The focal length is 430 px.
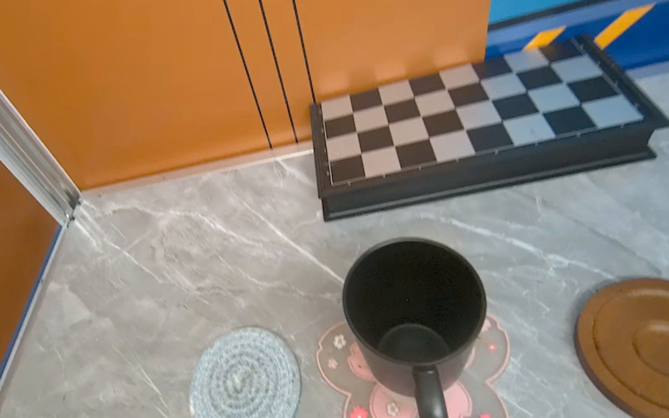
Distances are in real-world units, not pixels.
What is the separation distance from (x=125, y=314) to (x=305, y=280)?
0.21m

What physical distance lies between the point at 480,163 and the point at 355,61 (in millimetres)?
191

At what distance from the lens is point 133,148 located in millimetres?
583

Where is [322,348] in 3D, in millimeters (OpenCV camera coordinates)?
(-14, 119, 385)

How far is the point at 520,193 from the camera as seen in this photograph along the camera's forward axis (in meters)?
0.47

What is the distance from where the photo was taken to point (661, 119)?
0.45m

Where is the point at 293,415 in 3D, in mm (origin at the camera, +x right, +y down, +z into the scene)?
(-37, 162, 348)

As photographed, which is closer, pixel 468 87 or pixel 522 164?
pixel 522 164

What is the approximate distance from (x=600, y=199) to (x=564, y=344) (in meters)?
0.15

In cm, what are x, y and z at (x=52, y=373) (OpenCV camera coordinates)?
(-30.4, 16.6, 40.4)

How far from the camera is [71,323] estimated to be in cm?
44.2

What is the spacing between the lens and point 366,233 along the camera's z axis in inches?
18.23

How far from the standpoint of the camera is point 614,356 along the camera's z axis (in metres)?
0.35

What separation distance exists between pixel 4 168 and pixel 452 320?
0.59 meters

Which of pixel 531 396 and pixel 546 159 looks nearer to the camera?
pixel 531 396

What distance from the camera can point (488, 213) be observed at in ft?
1.50

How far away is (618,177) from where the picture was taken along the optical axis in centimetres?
46.1

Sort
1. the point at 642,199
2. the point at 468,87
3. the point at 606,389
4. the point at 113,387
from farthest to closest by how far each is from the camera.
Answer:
the point at 468,87, the point at 642,199, the point at 113,387, the point at 606,389

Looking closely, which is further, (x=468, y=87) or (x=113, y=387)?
(x=468, y=87)

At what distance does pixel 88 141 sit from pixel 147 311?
0.915 feet

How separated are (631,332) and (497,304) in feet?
0.29

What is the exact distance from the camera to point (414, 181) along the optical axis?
45.7 centimetres

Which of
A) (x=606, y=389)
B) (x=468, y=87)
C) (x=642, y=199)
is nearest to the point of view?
(x=606, y=389)
